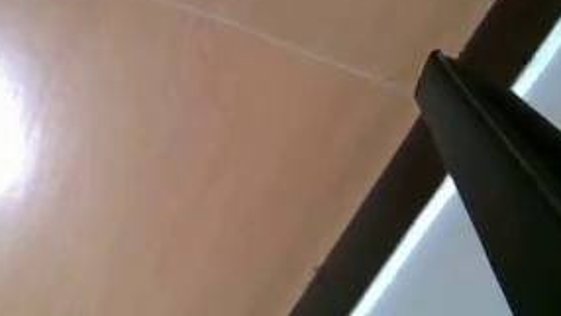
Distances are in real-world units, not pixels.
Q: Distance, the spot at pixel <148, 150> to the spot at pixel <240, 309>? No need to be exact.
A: 29 cm.
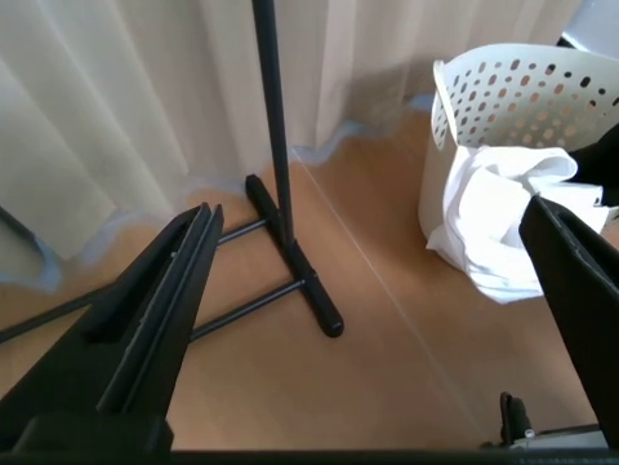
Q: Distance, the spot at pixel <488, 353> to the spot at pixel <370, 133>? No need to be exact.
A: 59 cm.
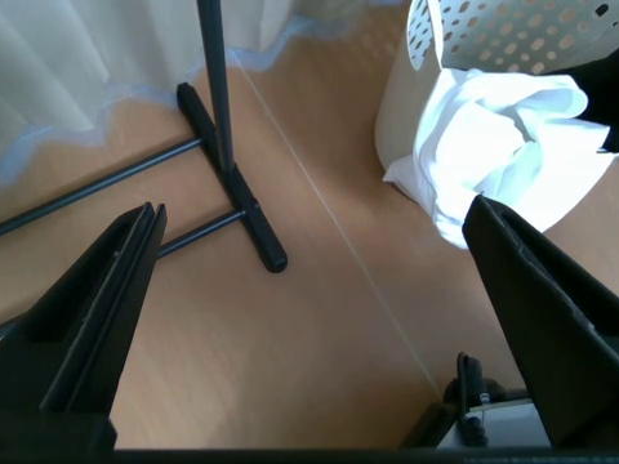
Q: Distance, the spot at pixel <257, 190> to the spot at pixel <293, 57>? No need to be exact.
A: 31 cm.
